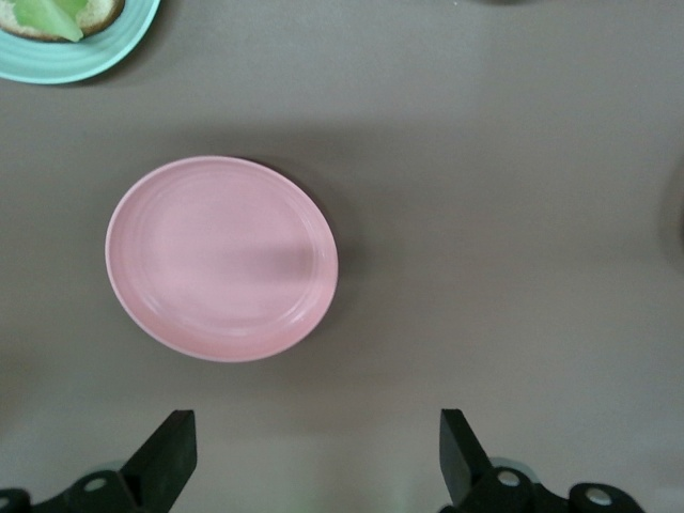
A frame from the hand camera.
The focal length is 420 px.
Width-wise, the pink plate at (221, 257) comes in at 20 centimeters.
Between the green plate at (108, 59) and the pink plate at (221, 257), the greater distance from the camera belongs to the pink plate.
